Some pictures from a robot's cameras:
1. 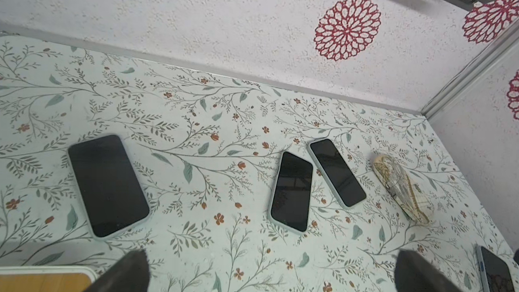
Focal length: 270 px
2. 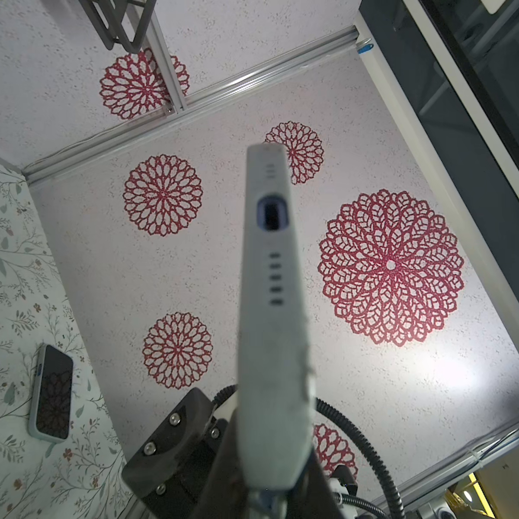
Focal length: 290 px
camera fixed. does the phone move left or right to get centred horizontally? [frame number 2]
right
